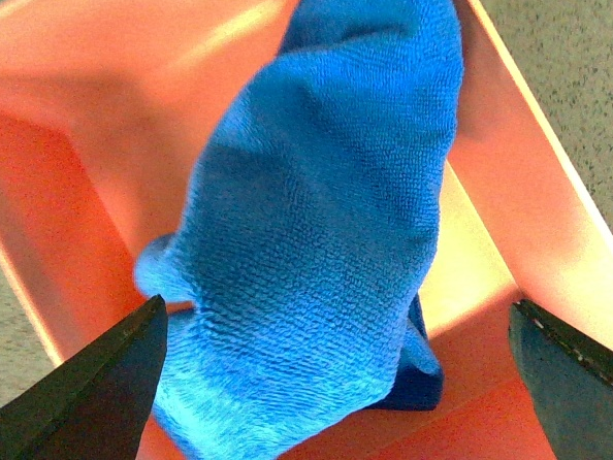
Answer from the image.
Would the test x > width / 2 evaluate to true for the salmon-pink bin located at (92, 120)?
No
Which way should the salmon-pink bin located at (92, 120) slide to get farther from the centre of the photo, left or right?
Left
